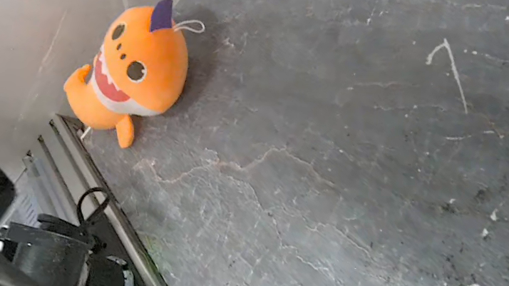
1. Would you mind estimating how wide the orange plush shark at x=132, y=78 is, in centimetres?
10 cm
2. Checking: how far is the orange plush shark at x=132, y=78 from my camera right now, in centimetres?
54 cm
